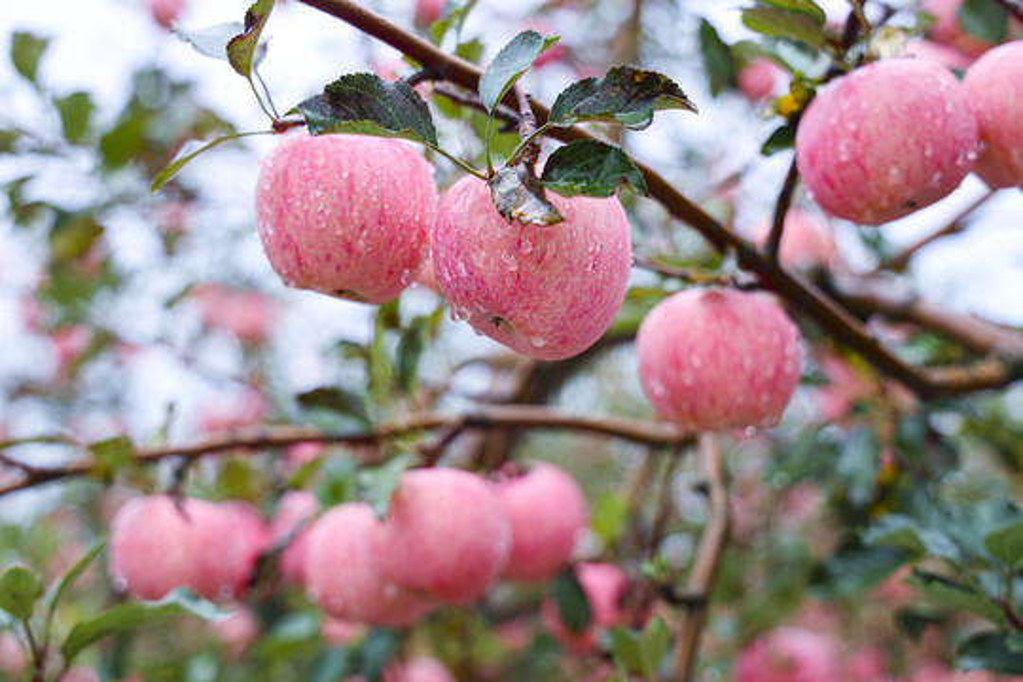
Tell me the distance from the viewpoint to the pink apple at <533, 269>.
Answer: 46 centimetres
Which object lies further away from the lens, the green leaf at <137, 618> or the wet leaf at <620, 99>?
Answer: The green leaf
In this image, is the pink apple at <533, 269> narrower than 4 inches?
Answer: Yes
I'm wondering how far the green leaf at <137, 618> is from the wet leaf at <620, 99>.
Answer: 38 centimetres
